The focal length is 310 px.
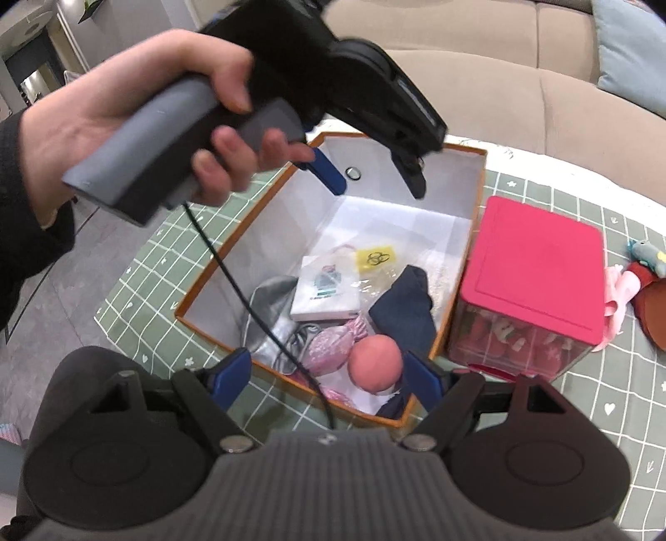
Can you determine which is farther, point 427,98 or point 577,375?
point 427,98

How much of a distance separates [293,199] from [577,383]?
1.264 feet

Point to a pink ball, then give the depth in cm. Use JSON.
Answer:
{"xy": [376, 364], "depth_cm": 26.8}

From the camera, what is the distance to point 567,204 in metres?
0.358

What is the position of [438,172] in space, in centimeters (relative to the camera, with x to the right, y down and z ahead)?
(13.3, -13.2, 34.4)

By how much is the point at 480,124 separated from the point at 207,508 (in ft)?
2.267

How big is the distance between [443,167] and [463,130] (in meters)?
0.286

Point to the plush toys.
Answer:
(643,260)

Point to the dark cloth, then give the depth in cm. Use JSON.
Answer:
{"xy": [406, 310], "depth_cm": 30.5}

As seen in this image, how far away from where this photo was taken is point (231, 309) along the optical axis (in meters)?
0.315

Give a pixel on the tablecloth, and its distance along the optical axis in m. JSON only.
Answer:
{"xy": [142, 266], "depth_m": 0.498}

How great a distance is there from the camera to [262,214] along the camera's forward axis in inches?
12.78

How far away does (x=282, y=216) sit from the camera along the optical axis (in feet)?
1.169

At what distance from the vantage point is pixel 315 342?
0.990 feet

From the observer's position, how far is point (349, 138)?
363 mm

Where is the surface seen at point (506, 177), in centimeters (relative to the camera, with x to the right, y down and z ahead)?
(28.2, -16.7, 41.6)

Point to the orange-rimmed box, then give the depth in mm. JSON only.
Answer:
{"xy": [239, 244], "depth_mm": 306}

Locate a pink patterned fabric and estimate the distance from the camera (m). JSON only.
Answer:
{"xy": [331, 348], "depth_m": 0.291}

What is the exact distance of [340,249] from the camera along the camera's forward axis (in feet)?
1.298

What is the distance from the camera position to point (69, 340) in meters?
1.086

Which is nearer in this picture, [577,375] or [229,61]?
[229,61]

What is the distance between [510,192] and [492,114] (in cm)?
28.6

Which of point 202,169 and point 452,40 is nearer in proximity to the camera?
point 202,169
